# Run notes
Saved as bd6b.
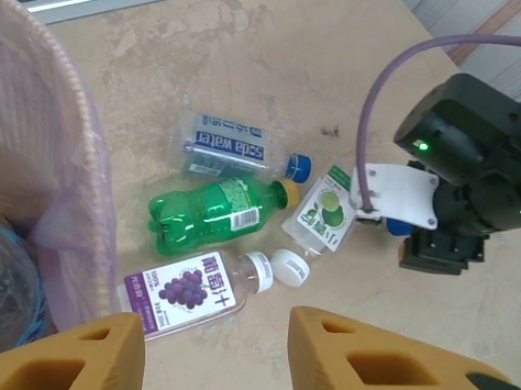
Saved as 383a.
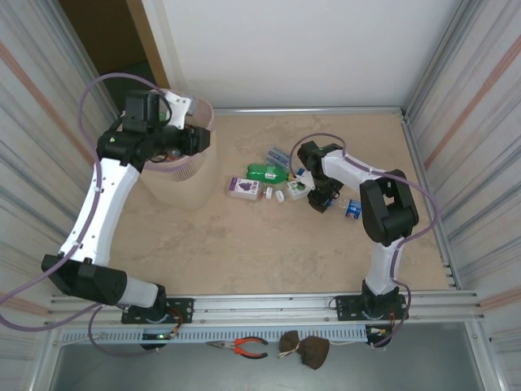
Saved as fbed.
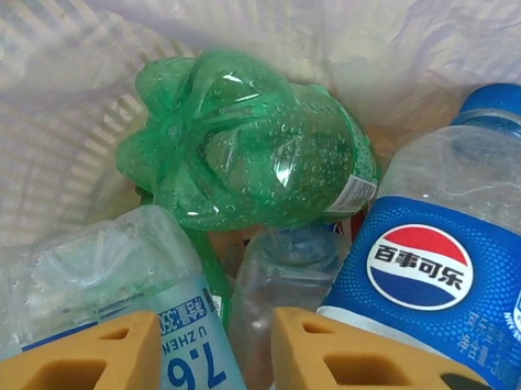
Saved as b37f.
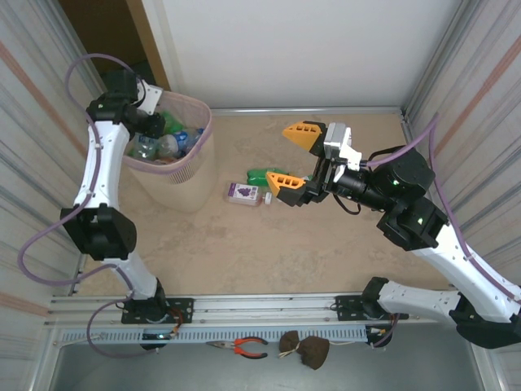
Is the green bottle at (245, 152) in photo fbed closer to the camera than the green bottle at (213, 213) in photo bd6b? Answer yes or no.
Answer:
yes
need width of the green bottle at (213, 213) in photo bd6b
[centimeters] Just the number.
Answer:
5.9
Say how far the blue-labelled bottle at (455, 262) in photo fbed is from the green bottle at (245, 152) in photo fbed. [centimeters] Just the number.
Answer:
6.4
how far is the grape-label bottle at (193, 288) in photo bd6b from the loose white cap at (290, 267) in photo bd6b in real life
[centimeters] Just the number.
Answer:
10.3
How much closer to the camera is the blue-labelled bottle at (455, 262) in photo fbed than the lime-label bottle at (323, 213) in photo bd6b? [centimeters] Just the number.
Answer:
34.7
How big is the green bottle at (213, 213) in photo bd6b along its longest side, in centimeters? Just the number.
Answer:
15.0
